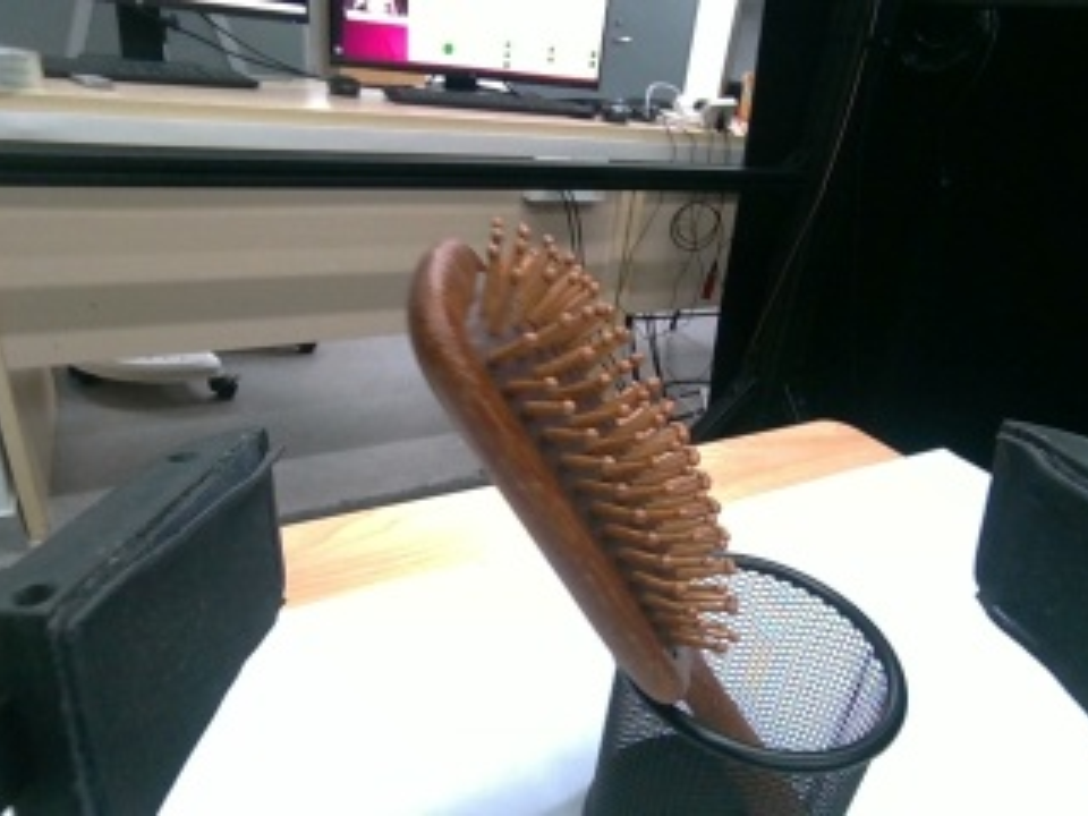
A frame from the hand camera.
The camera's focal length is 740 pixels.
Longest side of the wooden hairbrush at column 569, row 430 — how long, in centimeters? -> about 11.8cm
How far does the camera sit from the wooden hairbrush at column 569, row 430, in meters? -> about 0.156m
